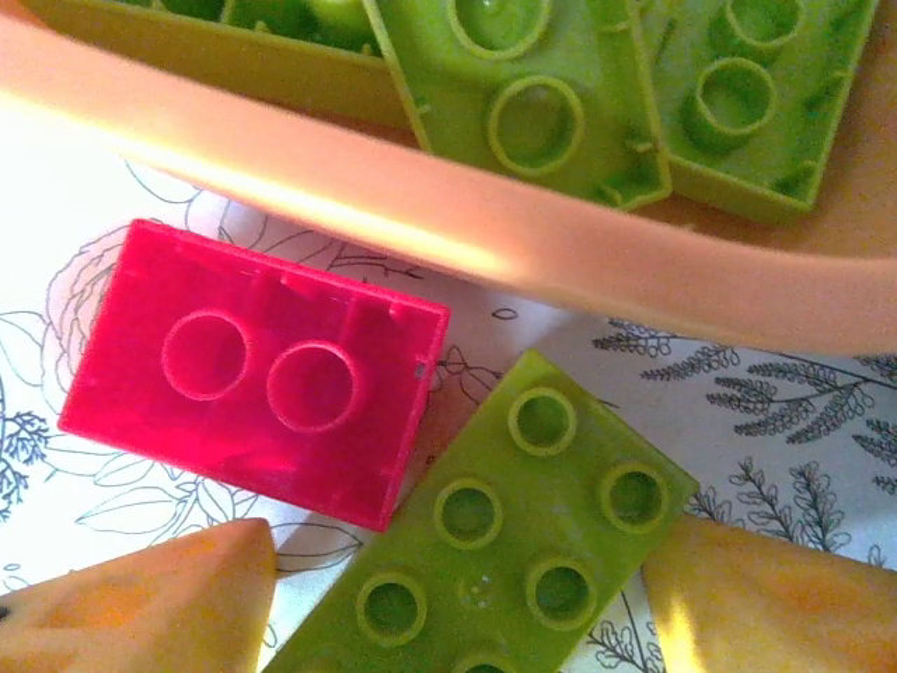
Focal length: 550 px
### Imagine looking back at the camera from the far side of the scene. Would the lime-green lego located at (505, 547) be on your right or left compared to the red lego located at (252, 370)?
Left.

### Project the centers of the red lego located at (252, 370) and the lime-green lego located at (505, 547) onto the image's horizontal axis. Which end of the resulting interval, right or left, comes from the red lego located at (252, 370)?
Left.

